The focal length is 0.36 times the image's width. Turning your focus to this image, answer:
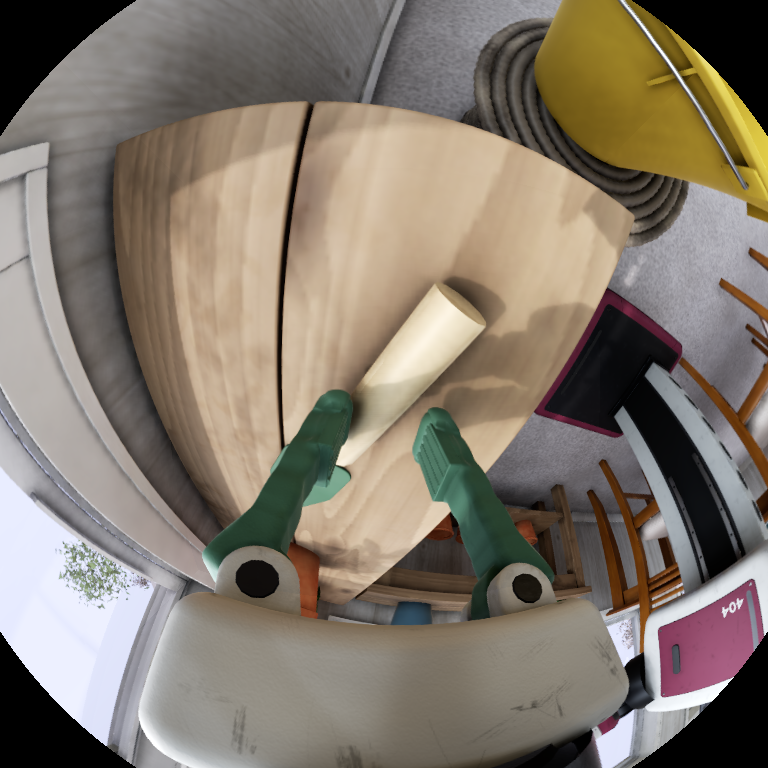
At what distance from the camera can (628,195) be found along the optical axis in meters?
0.20

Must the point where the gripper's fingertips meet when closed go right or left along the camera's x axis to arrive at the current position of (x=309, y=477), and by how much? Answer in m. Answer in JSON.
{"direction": "left", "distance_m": 0.025}

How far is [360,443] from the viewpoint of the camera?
13.9cm

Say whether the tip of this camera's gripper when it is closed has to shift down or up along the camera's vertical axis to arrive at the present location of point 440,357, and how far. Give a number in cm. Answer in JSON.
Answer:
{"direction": "up", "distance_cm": 3.1}

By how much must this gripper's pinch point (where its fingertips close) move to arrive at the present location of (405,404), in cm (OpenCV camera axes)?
(1.0, -1.2, -1.3)

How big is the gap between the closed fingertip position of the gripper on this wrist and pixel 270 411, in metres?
0.09

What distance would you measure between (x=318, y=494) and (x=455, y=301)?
0.20m

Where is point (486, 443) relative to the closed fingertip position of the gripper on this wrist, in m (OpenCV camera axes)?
(0.064, 0.017, 0.028)

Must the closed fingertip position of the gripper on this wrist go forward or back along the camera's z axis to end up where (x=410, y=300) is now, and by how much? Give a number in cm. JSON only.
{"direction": "back", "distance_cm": 1.8}

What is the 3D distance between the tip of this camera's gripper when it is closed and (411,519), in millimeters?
149

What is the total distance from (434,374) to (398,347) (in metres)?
0.02

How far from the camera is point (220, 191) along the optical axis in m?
0.09

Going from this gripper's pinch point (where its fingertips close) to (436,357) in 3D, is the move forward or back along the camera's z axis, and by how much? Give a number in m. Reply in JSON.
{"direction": "back", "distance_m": 0.031}

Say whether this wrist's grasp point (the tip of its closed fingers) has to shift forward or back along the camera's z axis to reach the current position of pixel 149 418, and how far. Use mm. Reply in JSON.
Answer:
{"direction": "forward", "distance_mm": 84}

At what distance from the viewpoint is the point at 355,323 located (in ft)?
0.42

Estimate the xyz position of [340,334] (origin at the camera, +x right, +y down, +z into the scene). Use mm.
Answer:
(-21, -24, 132)

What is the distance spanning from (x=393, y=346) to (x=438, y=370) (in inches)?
0.81

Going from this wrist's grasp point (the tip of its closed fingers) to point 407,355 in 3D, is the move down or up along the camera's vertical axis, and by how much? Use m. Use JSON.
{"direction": "up", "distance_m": 0.032}

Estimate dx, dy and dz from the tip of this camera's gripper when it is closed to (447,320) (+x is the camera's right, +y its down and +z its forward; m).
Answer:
(0.022, -0.043, -0.041)

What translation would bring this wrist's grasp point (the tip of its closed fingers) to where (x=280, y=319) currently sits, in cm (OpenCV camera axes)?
(-5.4, -5.5, 0.0)
